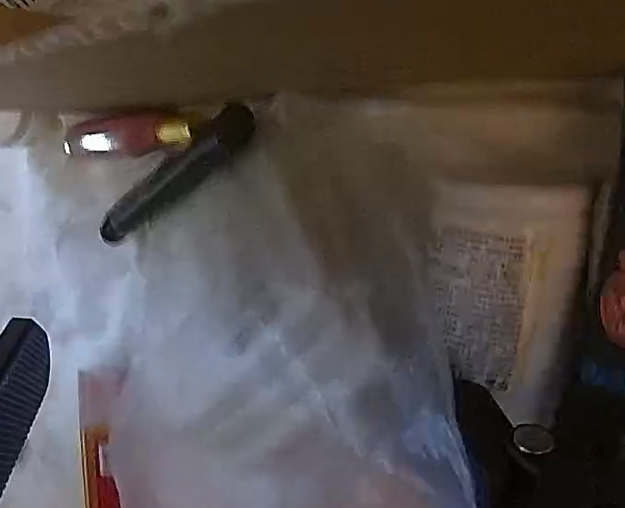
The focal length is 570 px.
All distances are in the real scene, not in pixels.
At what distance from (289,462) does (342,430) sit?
21 millimetres

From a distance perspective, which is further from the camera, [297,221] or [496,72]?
[297,221]

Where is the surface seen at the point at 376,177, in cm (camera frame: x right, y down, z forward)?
(1.5, -1.7, 13.0)

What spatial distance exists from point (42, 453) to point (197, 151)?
0.601ft

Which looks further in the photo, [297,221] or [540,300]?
[297,221]

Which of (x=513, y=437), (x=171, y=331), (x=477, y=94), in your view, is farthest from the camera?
(x=171, y=331)

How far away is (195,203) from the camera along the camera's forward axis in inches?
6.61

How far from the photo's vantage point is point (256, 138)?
0.498 ft

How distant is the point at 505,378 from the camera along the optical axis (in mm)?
112

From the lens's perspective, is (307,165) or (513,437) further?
(307,165)

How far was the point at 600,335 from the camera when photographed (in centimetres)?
9.4

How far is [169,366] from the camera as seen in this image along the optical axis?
6.91 inches

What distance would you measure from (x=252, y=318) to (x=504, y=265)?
0.072 metres

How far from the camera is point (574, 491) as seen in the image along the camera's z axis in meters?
0.070

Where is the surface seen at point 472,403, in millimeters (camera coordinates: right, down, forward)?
(29, 26, 96)

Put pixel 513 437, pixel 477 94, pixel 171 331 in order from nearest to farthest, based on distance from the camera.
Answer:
pixel 513 437 < pixel 477 94 < pixel 171 331

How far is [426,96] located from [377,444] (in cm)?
8.0

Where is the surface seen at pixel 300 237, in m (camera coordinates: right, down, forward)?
(-0.003, -0.004, 0.145)

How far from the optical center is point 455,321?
119mm

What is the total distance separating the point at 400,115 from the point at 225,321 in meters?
0.077

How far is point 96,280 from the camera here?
20.4 centimetres

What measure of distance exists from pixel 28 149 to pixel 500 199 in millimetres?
206

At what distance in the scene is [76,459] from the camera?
22.6cm
